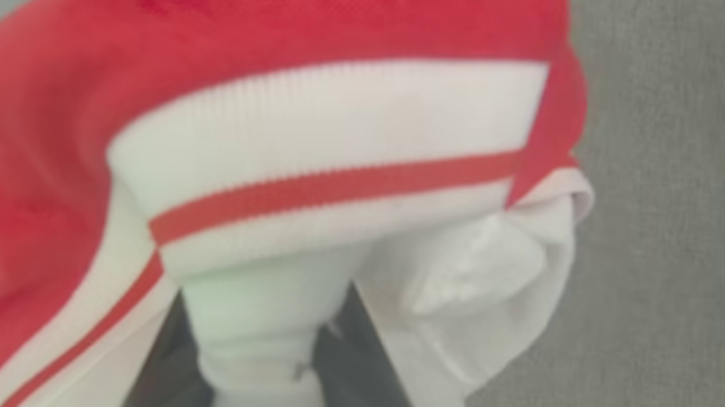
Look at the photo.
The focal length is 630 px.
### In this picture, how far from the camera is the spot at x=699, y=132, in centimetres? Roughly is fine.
32 cm

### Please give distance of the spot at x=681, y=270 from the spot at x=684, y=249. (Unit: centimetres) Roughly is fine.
1 cm

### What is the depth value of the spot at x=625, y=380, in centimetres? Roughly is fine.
26 cm

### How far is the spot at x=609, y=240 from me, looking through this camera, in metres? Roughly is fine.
0.29 m

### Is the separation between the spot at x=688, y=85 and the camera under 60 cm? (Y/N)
Y

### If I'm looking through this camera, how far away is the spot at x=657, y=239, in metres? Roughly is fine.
0.29 m

